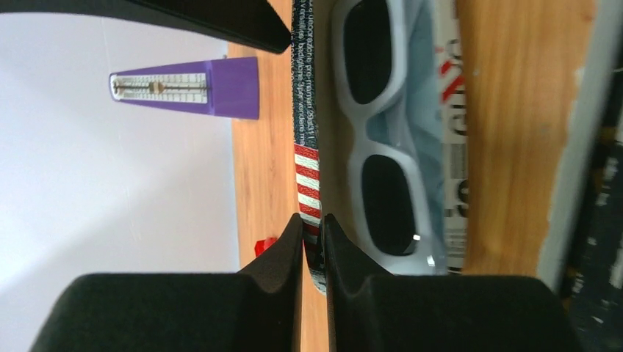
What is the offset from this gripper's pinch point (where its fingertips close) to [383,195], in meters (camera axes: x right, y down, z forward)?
(0.033, -0.011, 0.005)

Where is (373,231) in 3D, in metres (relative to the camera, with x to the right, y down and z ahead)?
(0.028, 0.026, 0.159)

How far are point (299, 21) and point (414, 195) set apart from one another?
0.09 metres

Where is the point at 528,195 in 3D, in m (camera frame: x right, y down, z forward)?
(0.078, 0.006, 0.116)

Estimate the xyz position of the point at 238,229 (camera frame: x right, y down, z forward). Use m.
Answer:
(-0.195, 0.126, 0.787)

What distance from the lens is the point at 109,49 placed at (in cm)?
64.1

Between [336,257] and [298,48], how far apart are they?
0.268 feet

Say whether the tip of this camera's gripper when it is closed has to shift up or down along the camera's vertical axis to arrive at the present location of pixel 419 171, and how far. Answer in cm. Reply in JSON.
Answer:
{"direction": "up", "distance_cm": 2.2}

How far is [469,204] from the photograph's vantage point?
0.14 m

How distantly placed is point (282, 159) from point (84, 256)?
623 millimetres

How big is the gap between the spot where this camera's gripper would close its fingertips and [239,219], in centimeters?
63.6

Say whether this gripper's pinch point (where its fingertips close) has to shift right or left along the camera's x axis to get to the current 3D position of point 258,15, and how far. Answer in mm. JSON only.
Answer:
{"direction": "left", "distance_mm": 22}

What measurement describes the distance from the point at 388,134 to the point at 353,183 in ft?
0.10

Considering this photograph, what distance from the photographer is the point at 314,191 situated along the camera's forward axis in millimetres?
126

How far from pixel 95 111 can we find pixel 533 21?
2.549ft

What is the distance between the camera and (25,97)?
61.0 centimetres

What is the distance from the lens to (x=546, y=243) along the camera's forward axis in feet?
0.37

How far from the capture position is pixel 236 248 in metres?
0.85

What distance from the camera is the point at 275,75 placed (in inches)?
15.10

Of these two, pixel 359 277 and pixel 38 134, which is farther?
pixel 38 134

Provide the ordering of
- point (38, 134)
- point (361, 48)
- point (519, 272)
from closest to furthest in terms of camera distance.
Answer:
1. point (519, 272)
2. point (361, 48)
3. point (38, 134)

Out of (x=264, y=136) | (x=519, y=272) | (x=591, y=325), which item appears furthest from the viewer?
(x=264, y=136)

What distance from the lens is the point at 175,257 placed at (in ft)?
2.62

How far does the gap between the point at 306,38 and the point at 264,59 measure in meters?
0.33

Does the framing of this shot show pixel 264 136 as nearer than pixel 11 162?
Yes

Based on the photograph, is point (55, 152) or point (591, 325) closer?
point (591, 325)

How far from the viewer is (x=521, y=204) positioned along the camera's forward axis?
0.390ft
